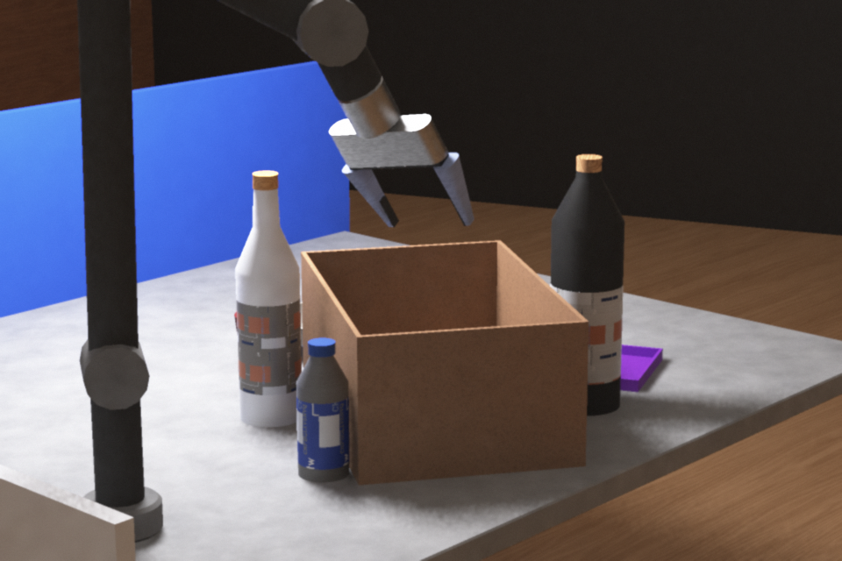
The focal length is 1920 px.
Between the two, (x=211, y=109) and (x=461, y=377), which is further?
(x=211, y=109)

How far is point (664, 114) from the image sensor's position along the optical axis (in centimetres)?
583.1

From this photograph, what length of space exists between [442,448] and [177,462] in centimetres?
30.6

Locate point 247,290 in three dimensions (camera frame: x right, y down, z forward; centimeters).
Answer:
(-20.3, 1.2, 225.2)

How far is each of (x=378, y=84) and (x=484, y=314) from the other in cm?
67.4

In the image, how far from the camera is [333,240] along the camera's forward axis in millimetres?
3177

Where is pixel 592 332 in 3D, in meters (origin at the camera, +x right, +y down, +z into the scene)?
(0.205, 0.063, 2.298)

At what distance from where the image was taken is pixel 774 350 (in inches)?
101.66

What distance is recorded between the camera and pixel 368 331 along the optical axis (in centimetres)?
246.0

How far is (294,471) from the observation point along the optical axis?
2.15 meters

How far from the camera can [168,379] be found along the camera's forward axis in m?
2.46

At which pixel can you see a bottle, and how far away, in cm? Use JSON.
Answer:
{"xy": [267, 315], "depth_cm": 225.3}

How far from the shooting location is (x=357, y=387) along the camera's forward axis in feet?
6.81

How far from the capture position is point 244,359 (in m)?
2.28

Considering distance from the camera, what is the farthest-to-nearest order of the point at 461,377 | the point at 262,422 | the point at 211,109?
1. the point at 211,109
2. the point at 262,422
3. the point at 461,377

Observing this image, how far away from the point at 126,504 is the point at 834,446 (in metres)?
2.31

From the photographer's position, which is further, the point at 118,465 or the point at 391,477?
the point at 391,477

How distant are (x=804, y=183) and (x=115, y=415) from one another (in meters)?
4.07
